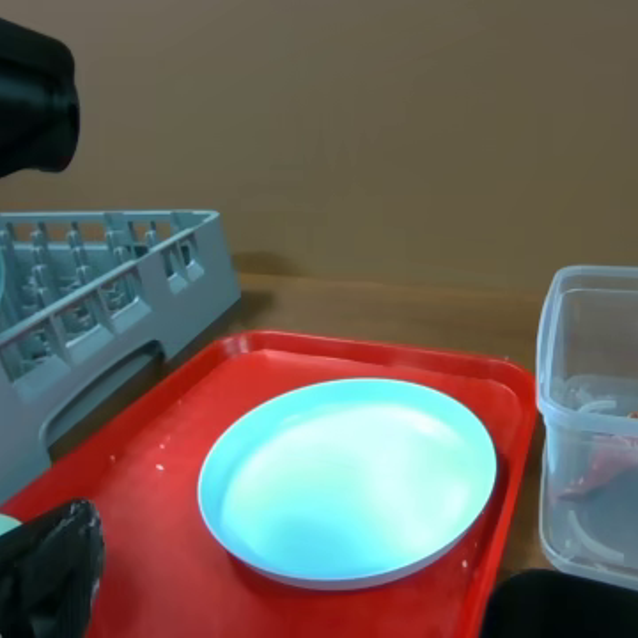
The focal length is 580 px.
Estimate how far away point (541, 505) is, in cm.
32.5
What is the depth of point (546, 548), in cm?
30.5
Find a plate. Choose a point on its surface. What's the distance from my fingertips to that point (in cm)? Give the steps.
Where the fingertips would meet: pixel (376, 528), depth ≈ 9.5 cm
Plate: pixel (350, 472), depth ≈ 37.5 cm
Ahead = object depth - fingertip depth = 37.5 - 9.5 = 28.0 cm
Right of the fingertips ≈ -1.8 cm
Down from the fingertips ≈ 6.6 cm
Distance = sqrt(ahead^2 + right^2 + down^2) = sqrt(28.0^2 + (-1.8)^2 + 6.6^2) = 28.8 cm
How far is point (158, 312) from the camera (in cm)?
52.1
